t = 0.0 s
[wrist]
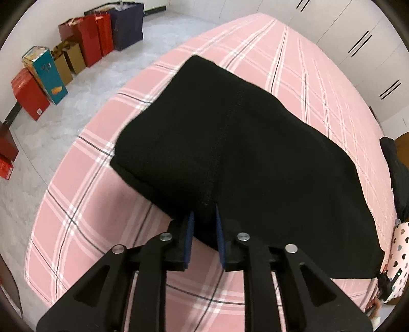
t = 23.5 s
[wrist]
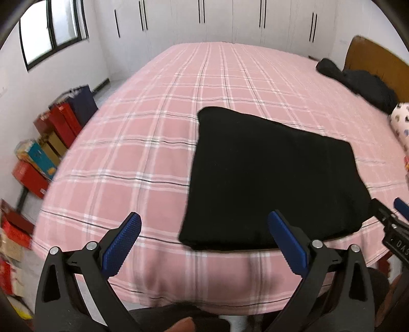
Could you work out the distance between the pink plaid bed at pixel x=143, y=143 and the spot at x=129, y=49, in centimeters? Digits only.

238.6

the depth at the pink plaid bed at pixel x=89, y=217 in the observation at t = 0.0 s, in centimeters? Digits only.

11.6

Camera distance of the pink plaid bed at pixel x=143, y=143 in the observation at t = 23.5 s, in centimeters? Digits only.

28.0

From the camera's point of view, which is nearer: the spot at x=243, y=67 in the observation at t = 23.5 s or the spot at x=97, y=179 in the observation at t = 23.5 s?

spot at x=97, y=179 in the observation at t = 23.5 s

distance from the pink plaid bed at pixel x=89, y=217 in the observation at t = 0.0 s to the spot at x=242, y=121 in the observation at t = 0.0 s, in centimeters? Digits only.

18.8

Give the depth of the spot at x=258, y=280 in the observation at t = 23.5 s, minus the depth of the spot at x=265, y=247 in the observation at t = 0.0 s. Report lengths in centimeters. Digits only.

7.5

